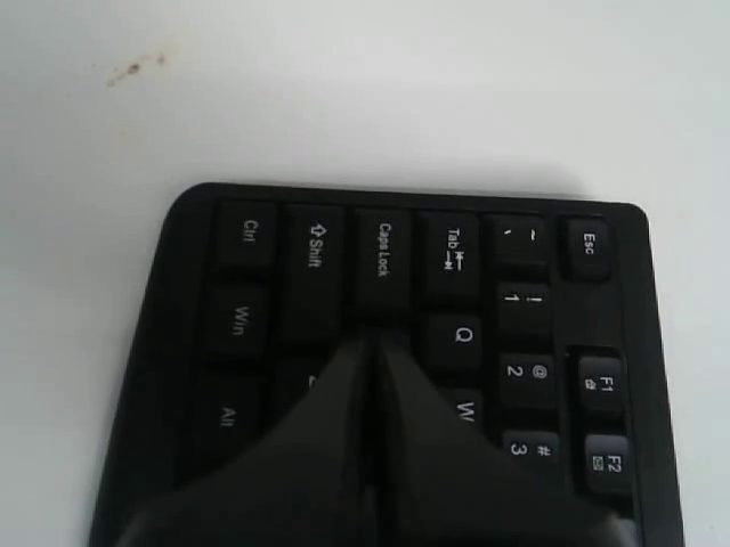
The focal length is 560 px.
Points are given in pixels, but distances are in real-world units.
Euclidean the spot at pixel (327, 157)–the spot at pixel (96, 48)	8.7 centimeters
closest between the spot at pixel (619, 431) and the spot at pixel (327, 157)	the spot at pixel (619, 431)
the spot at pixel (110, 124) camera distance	18.3 centimeters
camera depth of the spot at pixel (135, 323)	16.4 centimeters
